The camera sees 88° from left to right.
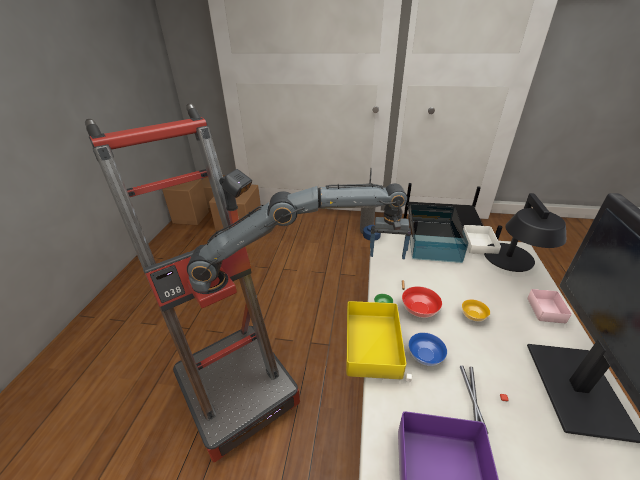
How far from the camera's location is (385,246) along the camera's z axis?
1.995 metres

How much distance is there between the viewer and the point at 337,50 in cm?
292.7

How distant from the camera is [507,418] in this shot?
1154 millimetres

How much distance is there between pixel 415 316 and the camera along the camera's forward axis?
154.0cm

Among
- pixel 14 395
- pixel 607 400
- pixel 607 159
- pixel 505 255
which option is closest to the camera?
pixel 607 400

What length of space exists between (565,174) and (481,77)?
1517 mm

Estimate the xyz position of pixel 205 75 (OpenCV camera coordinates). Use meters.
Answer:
(-1.197, -1.719, 3.486)

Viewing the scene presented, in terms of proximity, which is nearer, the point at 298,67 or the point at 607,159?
the point at 298,67

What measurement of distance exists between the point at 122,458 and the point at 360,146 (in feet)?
9.908

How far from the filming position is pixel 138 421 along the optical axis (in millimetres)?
1906

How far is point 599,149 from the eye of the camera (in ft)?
10.883

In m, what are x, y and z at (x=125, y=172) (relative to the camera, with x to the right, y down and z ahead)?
(-1.739, -0.603, 2.981)

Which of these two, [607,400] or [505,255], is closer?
[607,400]

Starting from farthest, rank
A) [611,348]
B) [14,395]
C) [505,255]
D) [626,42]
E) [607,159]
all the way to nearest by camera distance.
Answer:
[607,159], [626,42], [14,395], [505,255], [611,348]

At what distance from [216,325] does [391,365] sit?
1.631 metres

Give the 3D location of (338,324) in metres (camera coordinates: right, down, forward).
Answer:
(0.137, 0.626, 2.471)

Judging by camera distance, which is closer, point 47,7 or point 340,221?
point 47,7

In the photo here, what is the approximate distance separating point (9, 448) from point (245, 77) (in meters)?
3.153

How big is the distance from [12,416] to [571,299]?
2.942m

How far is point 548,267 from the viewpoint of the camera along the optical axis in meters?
2.974

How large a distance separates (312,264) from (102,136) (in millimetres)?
2066

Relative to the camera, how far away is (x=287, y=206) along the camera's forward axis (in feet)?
3.922

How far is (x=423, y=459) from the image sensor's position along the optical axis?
104.9 cm
